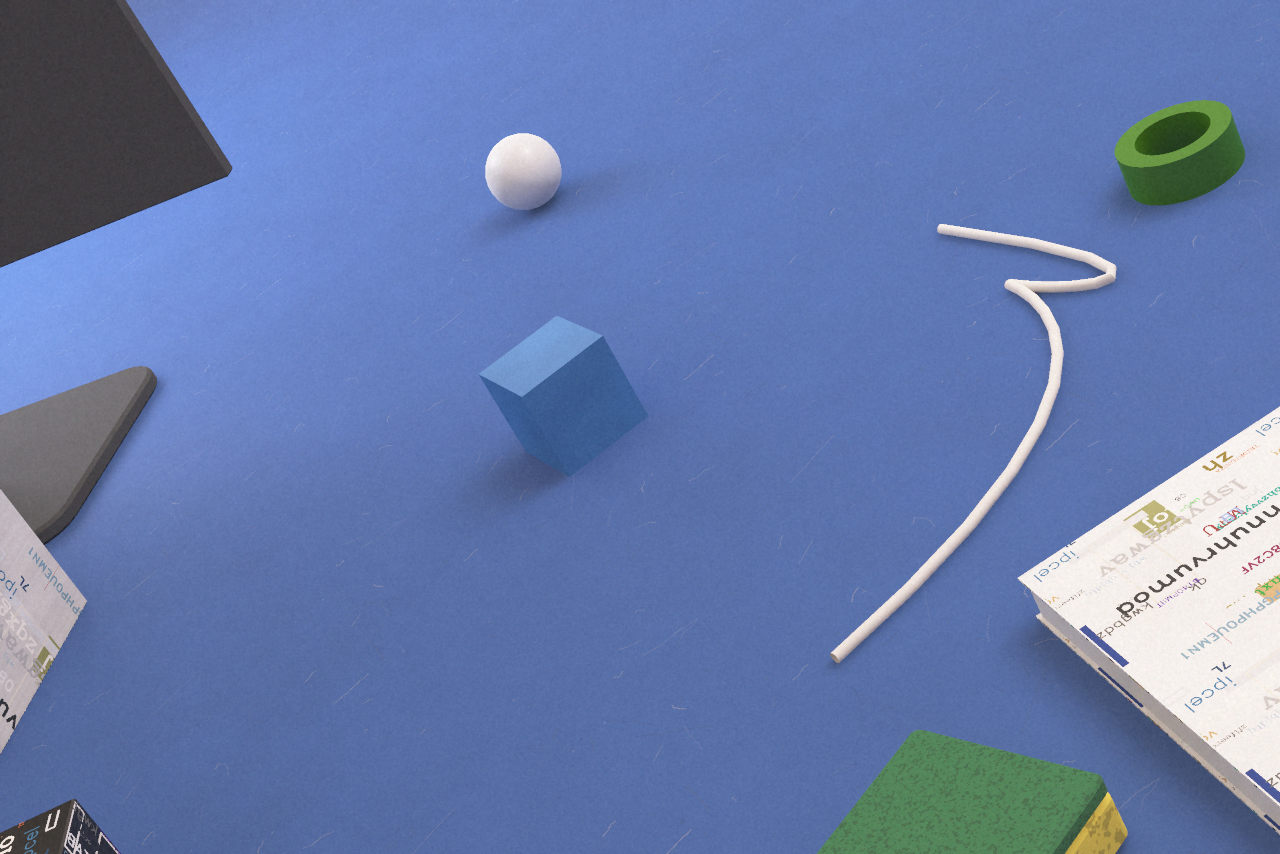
Does the block at (x=564, y=395) lie farther from the camera than the ball at (x=523, y=171)? (yes/no)
no
between the point at (x=430, y=322) and the point at (x=937, y=357) which is further from camera
The point at (x=430, y=322).
Estimate the camera's range to the point at (x=1250, y=745). Answer in millimetres.
Roughly 544 mm from the viewpoint.
Does the point at (x=955, y=167) fall at a range of less than 2000 mm from the camera? (yes/no)
yes
What distance separates the block at (x=564, y=395) from the ball at (x=523, y=171)? Answer in millimetres.
Roughly 283 mm in a straight line.
So how far away from us is the point at (x=94, y=210) in this picture? Answer in millimetres.
1037 mm, roughly.
